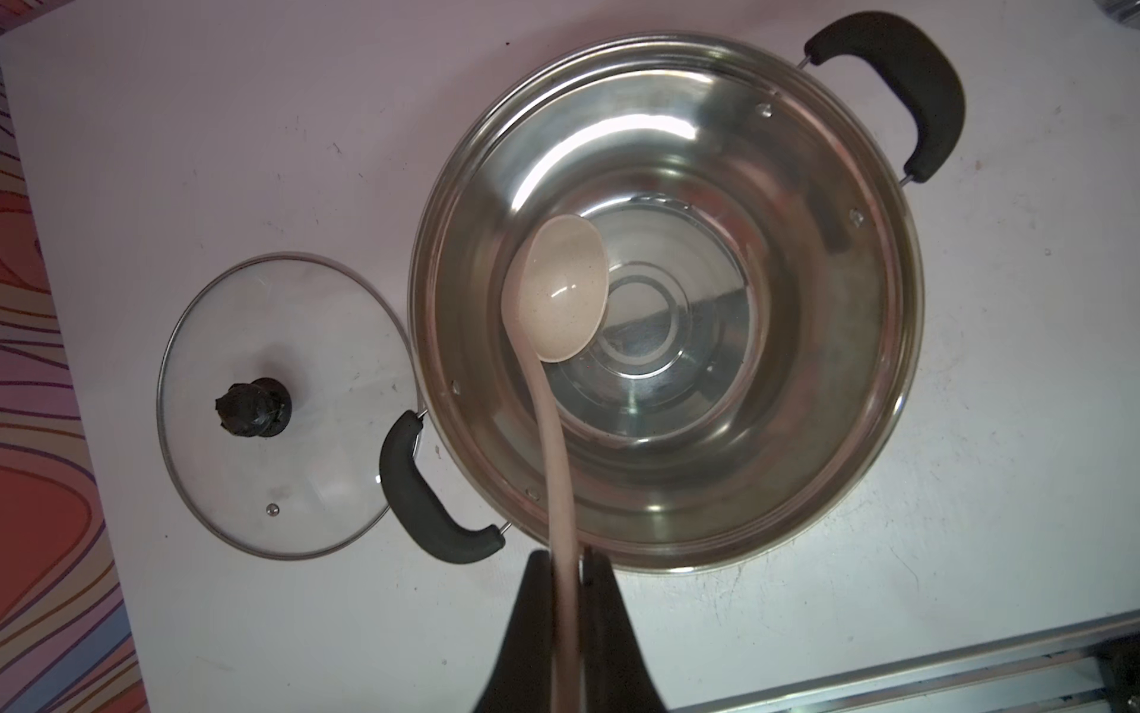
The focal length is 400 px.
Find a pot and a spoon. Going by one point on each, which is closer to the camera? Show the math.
Pot: pixel (730, 394), depth ≈ 31.5 cm
Spoon: pixel (556, 288), depth ≈ 25.9 cm
Comparison: 25.9 < 31.5
Closer to the camera: spoon
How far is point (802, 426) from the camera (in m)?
0.248
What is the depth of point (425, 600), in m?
0.346
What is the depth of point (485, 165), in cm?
22.7
